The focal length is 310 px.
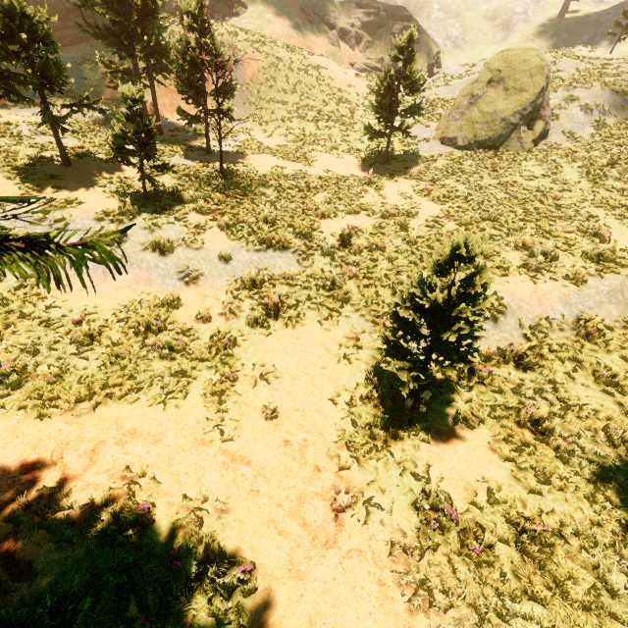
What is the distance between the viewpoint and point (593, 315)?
7.63 meters

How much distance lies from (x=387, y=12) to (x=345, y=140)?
89.4 ft

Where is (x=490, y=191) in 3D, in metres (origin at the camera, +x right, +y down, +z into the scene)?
(8.04, -5.57, 14.33)

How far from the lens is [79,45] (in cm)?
3234

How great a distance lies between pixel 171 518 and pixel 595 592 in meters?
5.91

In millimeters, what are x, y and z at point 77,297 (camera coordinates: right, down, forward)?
(-6568, -449, 8703)

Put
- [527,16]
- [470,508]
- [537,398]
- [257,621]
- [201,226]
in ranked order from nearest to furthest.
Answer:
1. [257,621]
2. [470,508]
3. [537,398]
4. [201,226]
5. [527,16]

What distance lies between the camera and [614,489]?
16.8 ft

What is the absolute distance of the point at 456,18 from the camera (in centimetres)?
4322

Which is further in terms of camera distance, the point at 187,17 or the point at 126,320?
the point at 187,17

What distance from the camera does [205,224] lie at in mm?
11180

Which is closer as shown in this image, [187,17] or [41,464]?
[41,464]

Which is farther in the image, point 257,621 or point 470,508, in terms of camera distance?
point 470,508

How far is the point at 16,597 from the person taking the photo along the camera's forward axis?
12.9 feet

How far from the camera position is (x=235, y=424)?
618 cm

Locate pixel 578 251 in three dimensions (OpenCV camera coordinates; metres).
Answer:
(8.03, -1.89, 9.53)

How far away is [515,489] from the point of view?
206 inches

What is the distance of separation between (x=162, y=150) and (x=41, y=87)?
537 cm

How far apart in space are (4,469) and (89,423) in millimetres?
1246

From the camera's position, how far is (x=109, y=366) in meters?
7.00

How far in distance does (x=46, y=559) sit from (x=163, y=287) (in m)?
6.58

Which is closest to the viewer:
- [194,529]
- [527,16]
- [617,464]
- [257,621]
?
[257,621]

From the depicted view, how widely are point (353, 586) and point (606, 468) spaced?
4.77 m
